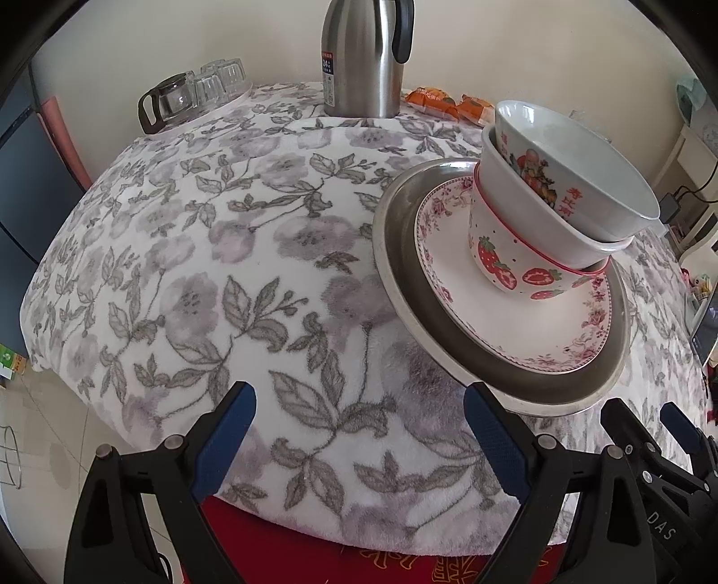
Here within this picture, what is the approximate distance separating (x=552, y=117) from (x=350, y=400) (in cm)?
25.2

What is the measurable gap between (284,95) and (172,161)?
0.875 ft

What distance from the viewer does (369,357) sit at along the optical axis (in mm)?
198

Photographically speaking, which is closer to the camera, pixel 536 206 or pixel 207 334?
pixel 536 206

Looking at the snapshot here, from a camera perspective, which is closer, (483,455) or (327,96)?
(483,455)

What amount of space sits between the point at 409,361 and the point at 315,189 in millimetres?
204

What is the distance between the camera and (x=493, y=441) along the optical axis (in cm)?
8.1

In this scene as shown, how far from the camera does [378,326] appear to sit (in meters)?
0.21

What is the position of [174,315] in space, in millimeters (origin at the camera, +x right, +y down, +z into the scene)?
(-166, 5, 209)

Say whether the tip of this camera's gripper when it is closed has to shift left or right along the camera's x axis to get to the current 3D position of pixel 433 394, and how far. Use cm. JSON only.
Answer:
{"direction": "right", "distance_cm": 5.4}

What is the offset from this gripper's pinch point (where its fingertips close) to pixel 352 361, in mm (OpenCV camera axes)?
(-4, 3, 66)

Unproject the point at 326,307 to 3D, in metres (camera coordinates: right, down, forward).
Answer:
(-0.025, -0.001, 0.215)

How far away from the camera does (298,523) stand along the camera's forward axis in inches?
5.56

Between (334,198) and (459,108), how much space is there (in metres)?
0.30

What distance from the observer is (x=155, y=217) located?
10.46 inches

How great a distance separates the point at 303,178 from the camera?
0.939ft

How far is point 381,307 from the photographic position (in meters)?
0.21

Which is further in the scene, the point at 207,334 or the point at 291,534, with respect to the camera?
the point at 207,334

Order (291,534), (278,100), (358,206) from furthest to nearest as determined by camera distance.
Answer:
(278,100), (358,206), (291,534)

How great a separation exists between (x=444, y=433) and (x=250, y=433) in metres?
0.14

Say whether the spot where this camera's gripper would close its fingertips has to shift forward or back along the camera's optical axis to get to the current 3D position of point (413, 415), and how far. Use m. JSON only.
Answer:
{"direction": "forward", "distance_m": 0.048}

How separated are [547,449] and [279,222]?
26.9cm

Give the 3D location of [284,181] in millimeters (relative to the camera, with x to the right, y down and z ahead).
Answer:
(-84, -146, 284)

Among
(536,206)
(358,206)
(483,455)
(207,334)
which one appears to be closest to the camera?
(536,206)

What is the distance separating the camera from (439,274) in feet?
0.61

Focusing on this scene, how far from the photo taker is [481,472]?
0.16 metres

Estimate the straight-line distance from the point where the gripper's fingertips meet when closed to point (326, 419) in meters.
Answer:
0.07
